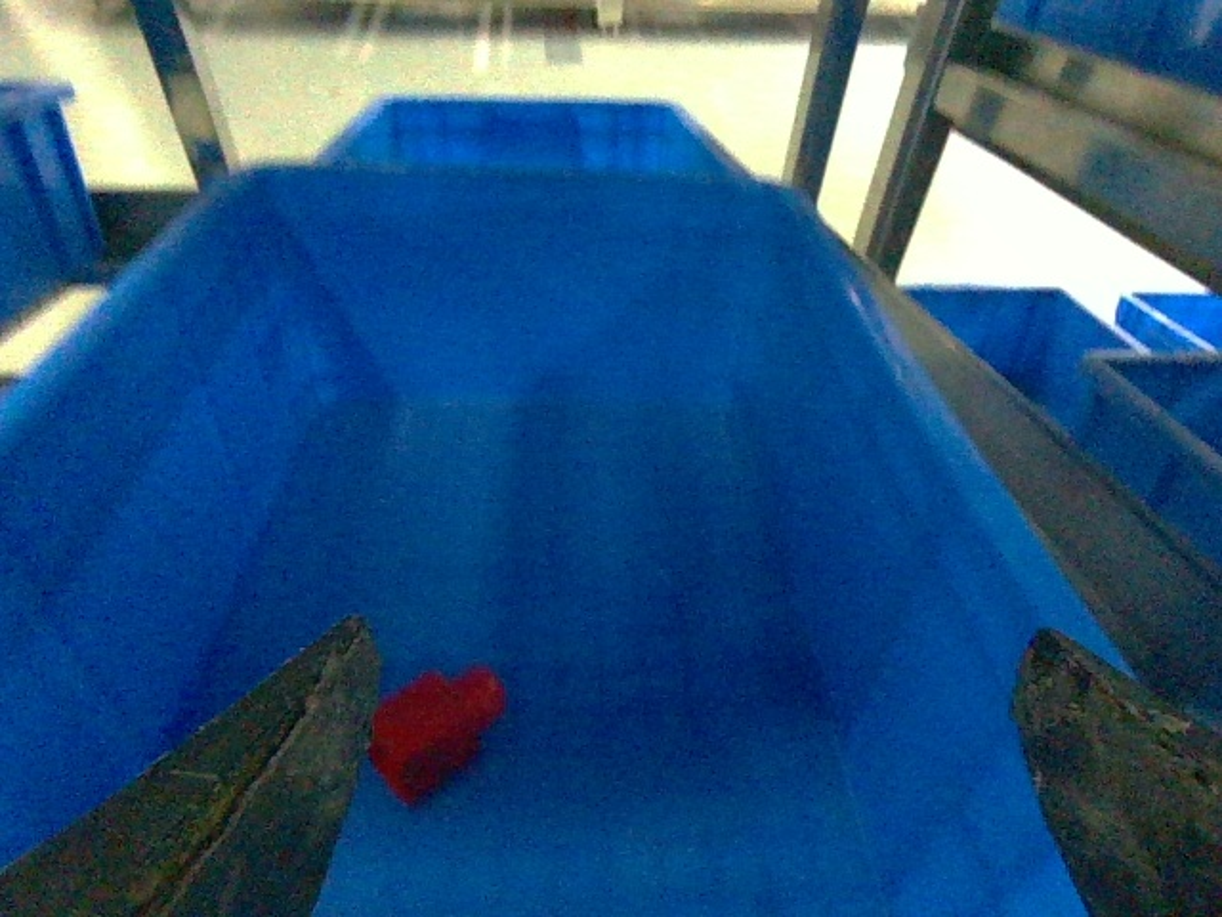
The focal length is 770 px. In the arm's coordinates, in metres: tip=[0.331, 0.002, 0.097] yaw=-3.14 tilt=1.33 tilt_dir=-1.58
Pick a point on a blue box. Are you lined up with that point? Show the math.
Blue box: at (230, 383)
Where the gripper would land, going straight down: below the picture
Gap right in the picture: about -0.206 m
Gap up in the picture: about 0.256 m
Picture right, in the arm's axes = (cos(yaw), sin(yaw)) = (cos(-3.14), sin(-3.14)) = (-1.000, -0.002)
Picture up, in the arm's axes = (-sin(yaw), cos(yaw)) = (0.002, -1.000)
Move = gap right * picture right + gap up * picture up = -0.206 * (-1.000, -0.002) + 0.256 * (0.002, -1.000) = (0.207, -0.256) m
Target = tip + move = (0.331, 0.002) + (0.207, -0.256) = (0.538, -0.254) m
Length of the move = sqrt(0.207^2 + (-0.256)^2) = 0.329 m
Lined up (within 0.02 m)? 0.329 >= 0.02, so no
